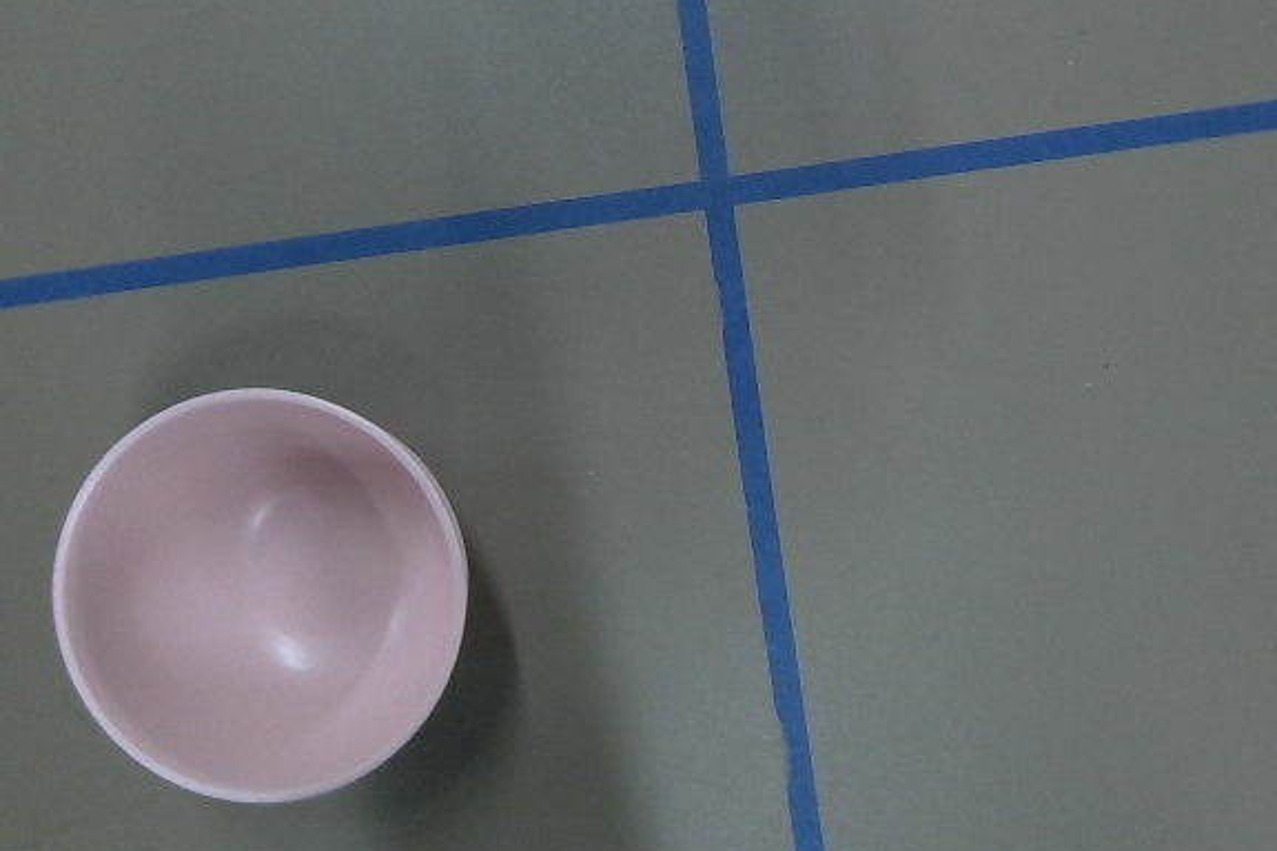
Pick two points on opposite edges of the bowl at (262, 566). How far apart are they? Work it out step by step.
Actual size ~ 12.2 cm
Edge pixels: (260, 391), (260, 801)
Size in the image = 801 - 391 = 410 px
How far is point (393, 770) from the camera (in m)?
0.360
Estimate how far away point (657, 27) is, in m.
0.358
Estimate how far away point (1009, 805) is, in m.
0.358
